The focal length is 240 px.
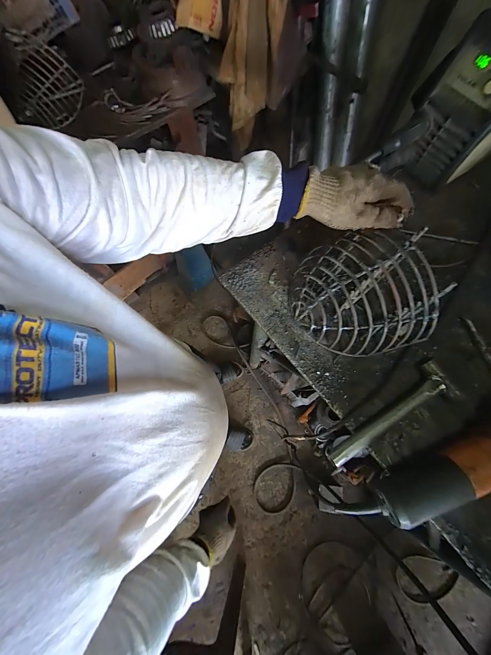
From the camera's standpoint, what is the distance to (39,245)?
0.612 ft

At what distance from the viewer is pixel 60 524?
16.2cm

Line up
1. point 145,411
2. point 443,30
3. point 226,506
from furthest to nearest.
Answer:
point 443,30 → point 226,506 → point 145,411

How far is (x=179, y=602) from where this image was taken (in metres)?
0.352

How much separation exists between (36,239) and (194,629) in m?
1.528

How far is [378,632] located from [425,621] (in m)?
0.194

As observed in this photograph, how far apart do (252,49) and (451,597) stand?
2025 millimetres

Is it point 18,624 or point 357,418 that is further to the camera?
point 357,418

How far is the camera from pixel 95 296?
23.1 cm

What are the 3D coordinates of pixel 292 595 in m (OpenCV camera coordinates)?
(0.188, 1.083, 0.985)

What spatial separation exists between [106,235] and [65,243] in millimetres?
38

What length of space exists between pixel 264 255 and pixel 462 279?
390 millimetres

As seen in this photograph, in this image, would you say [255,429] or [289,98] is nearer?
[289,98]

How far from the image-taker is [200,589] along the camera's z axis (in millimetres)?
400

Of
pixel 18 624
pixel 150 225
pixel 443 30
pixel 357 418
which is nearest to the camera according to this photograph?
pixel 18 624

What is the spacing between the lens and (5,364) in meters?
0.148

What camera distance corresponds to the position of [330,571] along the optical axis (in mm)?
1004

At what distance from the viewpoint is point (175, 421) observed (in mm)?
274

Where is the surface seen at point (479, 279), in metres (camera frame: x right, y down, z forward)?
(0.455, -0.094, 0.474)

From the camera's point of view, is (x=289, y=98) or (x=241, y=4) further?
(x=289, y=98)

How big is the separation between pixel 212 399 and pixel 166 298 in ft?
4.011

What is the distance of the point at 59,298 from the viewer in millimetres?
200

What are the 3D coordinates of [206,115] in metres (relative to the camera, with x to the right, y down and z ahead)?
(-0.184, -0.987, 1.137)
